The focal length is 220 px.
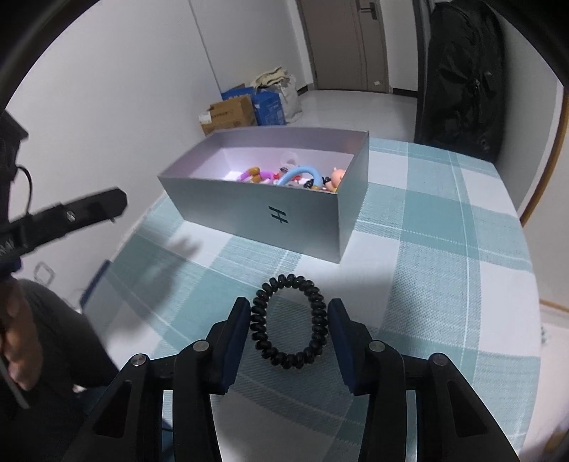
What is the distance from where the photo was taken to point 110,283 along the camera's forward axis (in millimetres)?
189

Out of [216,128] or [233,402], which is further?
[216,128]

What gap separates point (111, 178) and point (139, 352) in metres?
0.96

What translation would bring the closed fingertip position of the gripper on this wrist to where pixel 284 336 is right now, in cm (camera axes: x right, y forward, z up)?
(-0.4, 0.1, -2.0)

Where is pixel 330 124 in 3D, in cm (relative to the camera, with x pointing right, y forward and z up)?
(27.8, 130.9, 83.3)

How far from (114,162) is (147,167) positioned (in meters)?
0.19

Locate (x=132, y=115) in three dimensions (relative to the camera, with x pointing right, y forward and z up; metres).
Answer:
(-0.721, 0.671, 0.601)

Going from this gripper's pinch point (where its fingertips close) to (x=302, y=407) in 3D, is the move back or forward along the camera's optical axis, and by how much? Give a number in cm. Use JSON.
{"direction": "back", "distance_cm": 3.0}

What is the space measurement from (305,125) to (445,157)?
1.35 m

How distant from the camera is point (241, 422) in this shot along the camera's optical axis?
0.10 metres

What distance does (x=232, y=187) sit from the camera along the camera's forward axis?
0.466 ft

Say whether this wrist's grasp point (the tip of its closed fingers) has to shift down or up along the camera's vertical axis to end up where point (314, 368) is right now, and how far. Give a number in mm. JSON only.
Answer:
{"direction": "down", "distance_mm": 35}

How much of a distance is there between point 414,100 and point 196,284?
7.883 feet

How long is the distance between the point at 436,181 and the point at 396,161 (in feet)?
0.19

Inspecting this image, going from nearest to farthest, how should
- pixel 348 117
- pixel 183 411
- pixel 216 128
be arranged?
pixel 183 411 < pixel 216 128 < pixel 348 117

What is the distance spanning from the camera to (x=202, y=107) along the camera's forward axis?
1.01m

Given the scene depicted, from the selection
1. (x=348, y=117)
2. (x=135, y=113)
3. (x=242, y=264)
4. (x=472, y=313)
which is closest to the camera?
(x=472, y=313)

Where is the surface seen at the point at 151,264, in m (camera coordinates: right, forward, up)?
(-0.144, 0.194, -0.018)

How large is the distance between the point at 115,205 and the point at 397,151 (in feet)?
0.98

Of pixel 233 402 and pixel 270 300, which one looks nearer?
pixel 233 402

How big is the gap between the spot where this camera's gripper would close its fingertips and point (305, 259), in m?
0.05

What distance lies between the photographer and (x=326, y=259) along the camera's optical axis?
160 millimetres

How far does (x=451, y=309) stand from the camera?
113 mm

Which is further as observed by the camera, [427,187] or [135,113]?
[135,113]

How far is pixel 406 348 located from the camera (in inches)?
4.24

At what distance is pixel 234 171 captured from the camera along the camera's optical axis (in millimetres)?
270

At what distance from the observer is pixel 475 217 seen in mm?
153
